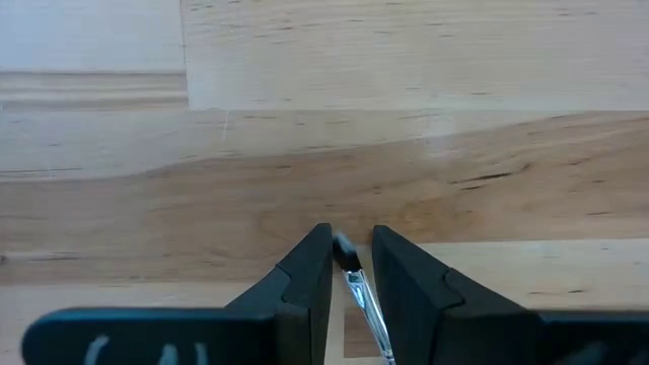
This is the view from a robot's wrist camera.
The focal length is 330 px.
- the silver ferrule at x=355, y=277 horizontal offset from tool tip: Left: 1 millimetre.
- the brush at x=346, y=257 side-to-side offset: Left: 4 millimetres.
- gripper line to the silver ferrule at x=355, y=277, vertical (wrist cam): Down: 7 millimetres.
